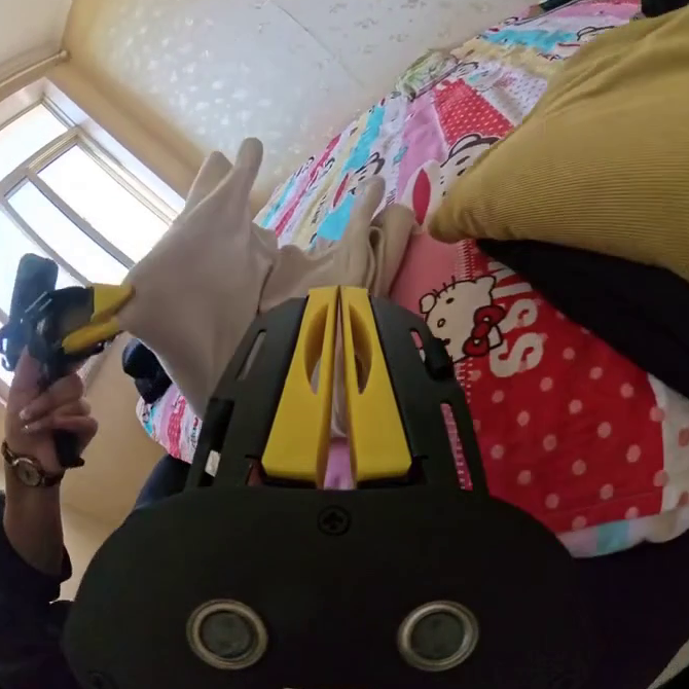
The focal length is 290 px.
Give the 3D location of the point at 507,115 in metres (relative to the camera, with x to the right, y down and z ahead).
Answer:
(0.242, -0.314, 0.289)

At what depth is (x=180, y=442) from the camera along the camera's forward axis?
473mm

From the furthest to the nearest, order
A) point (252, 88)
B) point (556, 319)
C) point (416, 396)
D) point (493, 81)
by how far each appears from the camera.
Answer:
point (252, 88) > point (493, 81) > point (556, 319) > point (416, 396)

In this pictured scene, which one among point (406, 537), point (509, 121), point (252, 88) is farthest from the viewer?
point (252, 88)

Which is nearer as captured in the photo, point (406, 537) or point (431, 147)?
point (406, 537)

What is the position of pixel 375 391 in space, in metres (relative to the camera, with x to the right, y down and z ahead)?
(0.009, 0.013, 0.079)

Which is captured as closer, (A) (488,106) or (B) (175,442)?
(A) (488,106)

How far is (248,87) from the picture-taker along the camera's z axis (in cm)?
112.3

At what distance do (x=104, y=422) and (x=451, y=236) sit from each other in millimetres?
1679

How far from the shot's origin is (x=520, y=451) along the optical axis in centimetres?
12.7

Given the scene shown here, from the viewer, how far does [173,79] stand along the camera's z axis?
3.501 feet

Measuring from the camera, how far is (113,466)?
1.132 m

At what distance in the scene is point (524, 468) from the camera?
12.3cm

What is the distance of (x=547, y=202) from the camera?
0.325 feet

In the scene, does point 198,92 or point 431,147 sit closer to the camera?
point 431,147

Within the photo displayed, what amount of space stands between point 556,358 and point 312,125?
66.89 inches

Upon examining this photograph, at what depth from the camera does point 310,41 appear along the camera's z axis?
875mm

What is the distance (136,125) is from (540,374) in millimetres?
2498

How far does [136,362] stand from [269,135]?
1.474 m

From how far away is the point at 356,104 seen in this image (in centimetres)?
114.3

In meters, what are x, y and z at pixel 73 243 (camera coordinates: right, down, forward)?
(-1.668, -0.547, 1.205)

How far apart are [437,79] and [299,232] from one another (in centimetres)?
75.4

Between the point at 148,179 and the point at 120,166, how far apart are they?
0.272 meters
